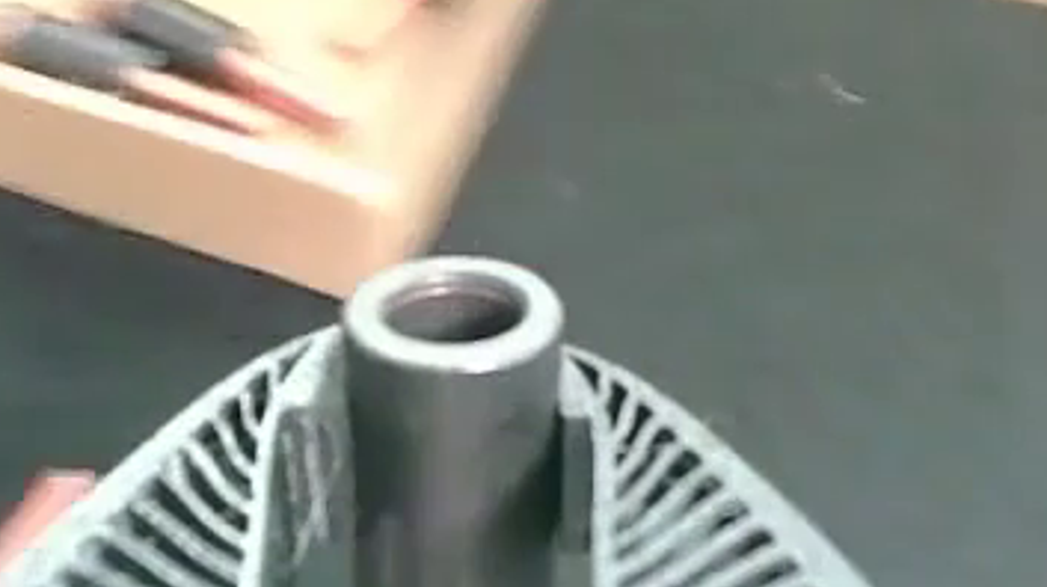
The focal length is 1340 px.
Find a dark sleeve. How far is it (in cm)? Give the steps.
Pixel: (446, 508)
Opposite edges: (354, 478), (559, 478)
Size in pixels = 559 - 354 = 205 px
True size: about 1.9 cm
Depth = focal length * true size / size in pixels = 1340 * 1.9 / 205 = 12.4 cm
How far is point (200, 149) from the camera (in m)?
0.291
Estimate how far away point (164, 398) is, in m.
0.301
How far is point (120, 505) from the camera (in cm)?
10.2
